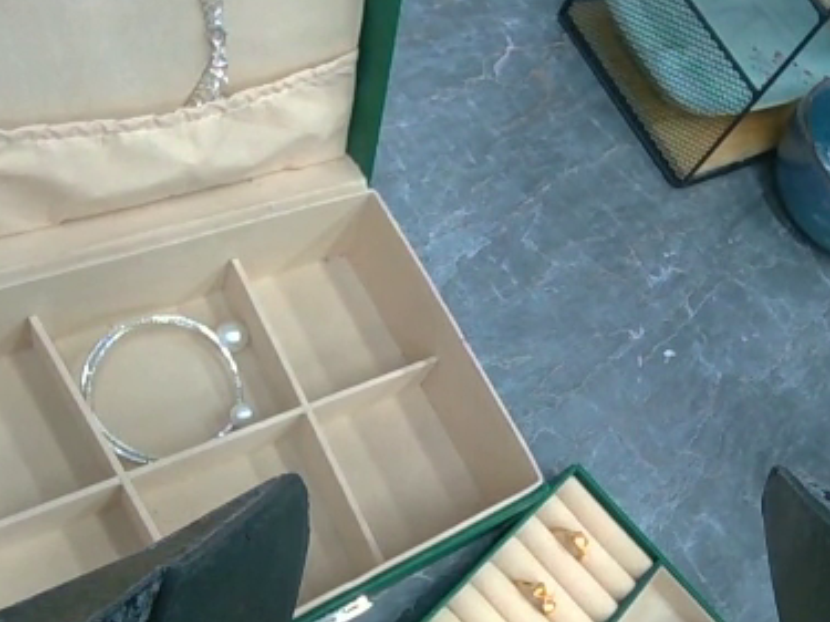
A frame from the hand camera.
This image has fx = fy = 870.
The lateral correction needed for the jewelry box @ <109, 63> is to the left.
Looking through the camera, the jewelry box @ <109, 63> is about 31.3 cm away.
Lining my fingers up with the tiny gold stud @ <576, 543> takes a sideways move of 1.9 cm to the right.
